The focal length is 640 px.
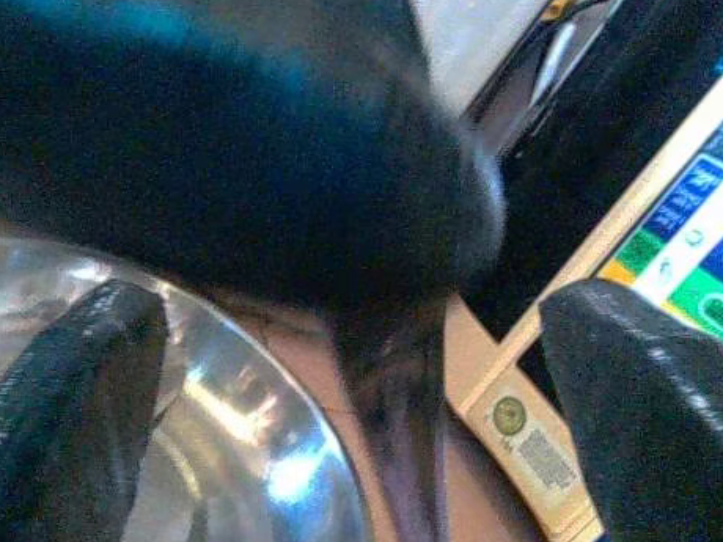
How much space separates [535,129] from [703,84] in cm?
8.9

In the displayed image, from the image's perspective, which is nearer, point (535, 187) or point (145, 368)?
point (145, 368)

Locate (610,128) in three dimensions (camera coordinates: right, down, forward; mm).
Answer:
(125, -72, 330)

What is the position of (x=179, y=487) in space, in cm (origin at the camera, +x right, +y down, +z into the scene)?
(-6.5, 7.7, 22.1)

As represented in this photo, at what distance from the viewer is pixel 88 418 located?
0.067 metres

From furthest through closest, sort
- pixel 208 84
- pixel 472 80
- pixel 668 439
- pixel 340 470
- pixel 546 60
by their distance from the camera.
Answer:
pixel 546 60 → pixel 472 80 → pixel 340 470 → pixel 668 439 → pixel 208 84

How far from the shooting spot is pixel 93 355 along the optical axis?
0.071m

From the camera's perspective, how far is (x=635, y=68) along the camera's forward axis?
0.331 metres

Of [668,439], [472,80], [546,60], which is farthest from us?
[546,60]

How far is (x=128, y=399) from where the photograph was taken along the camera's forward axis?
0.082 m

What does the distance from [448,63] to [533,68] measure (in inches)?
4.00

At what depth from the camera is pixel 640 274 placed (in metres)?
0.296

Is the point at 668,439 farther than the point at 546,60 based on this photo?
No

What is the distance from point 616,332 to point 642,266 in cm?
23.3

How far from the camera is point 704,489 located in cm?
6.7

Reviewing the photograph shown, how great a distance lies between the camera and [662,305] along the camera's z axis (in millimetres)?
284

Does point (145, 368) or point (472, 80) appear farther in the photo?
point (472, 80)

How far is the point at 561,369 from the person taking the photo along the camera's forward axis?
0.098m

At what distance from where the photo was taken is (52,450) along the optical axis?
0.059 metres

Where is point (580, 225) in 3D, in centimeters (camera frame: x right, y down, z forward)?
(10.8, -2.3, 32.5)

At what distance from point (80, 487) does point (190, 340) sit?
0.646 feet
